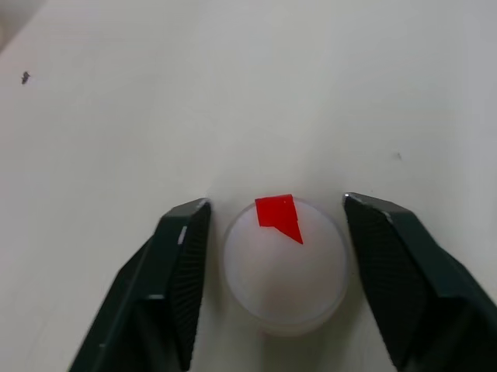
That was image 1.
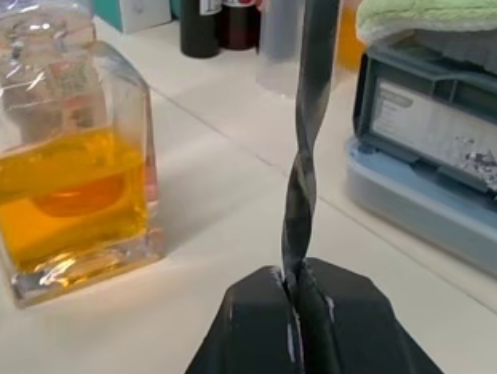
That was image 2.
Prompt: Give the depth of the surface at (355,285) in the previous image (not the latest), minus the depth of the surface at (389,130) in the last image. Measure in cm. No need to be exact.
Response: -30cm

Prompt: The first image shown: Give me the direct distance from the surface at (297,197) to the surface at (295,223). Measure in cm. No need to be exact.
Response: ~1cm

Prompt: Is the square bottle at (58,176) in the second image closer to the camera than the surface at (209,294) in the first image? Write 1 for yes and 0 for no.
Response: 0

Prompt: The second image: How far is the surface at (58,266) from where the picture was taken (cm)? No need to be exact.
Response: ~33cm

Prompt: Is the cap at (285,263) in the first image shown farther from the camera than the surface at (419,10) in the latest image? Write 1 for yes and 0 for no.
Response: 0

